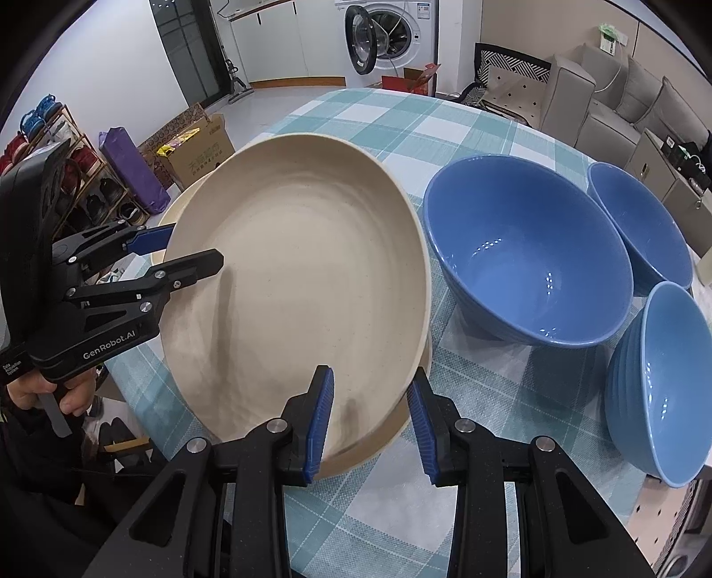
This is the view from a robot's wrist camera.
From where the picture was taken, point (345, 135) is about 35.6 centimeters away.
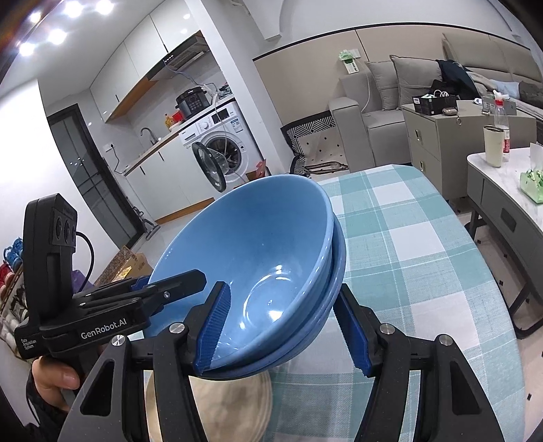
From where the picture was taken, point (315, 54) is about 147.7 centimeters away.
